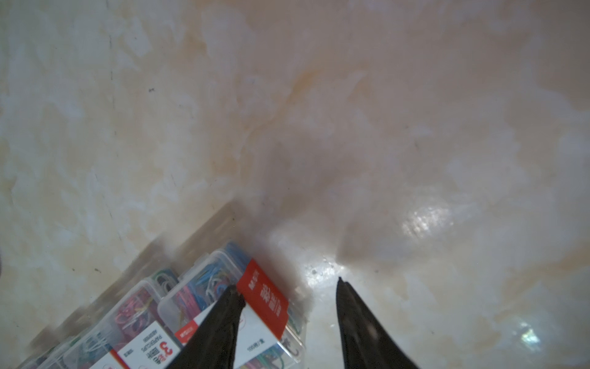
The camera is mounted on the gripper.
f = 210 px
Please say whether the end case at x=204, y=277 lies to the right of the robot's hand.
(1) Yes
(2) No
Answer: (2) No
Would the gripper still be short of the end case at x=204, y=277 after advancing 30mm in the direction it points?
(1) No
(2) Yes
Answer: (1) No
